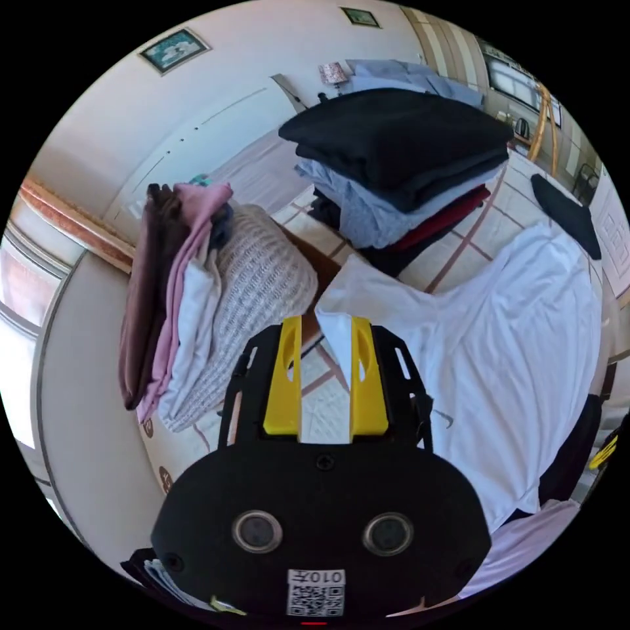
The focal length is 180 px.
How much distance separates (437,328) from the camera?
28.6 centimetres

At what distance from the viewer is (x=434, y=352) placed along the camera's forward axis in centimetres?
27.8

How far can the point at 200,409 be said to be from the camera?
234 mm
